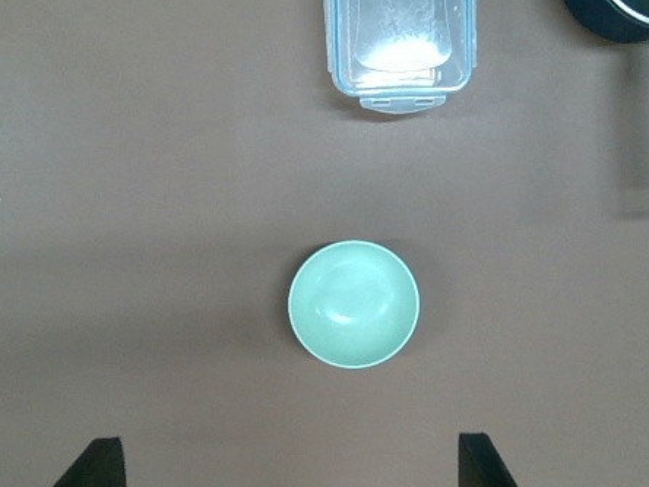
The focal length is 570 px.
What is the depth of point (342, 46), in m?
0.54
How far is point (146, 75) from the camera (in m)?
0.59
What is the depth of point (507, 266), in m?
0.62
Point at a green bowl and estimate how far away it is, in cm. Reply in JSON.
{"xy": [353, 303], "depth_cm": 62.0}
